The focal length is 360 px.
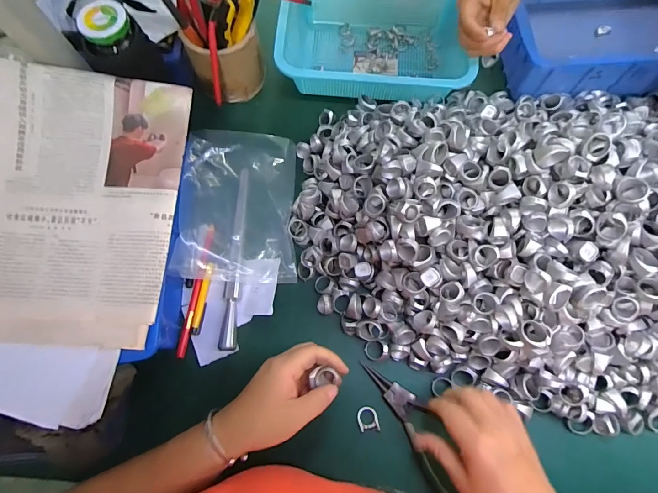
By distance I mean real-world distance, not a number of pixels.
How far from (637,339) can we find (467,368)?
0.573 feet

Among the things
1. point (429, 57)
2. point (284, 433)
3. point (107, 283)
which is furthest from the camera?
point (429, 57)

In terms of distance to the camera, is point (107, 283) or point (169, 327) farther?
point (169, 327)

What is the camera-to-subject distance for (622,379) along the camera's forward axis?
396 millimetres

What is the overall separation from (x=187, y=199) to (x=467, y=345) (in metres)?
0.378

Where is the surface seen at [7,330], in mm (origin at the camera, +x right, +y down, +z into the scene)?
(-320, 84, 360)

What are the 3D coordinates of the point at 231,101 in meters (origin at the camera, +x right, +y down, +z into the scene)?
(-0.142, -0.213, 0.529)

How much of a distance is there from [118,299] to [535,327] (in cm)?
42.9

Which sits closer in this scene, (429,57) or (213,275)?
(213,275)

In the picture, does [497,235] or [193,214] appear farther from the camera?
[193,214]

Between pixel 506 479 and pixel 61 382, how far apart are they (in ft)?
1.326

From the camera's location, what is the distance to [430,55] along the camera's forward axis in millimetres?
557

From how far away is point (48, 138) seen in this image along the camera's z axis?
0.387 m

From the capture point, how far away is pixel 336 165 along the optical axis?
1.525 ft

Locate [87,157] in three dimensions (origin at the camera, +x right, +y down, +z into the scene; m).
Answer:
(-0.258, -0.096, 0.387)

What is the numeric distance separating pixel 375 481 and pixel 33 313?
395 mm

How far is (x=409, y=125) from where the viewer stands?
0.431 metres

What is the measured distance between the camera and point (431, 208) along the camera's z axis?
399 millimetres

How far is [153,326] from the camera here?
357 millimetres

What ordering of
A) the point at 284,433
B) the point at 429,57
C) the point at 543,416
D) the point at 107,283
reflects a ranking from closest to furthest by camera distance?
the point at 284,433 < the point at 107,283 < the point at 543,416 < the point at 429,57

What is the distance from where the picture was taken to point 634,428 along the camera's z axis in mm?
389

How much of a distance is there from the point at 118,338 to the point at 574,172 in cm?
47.9

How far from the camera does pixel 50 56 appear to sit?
37.7cm
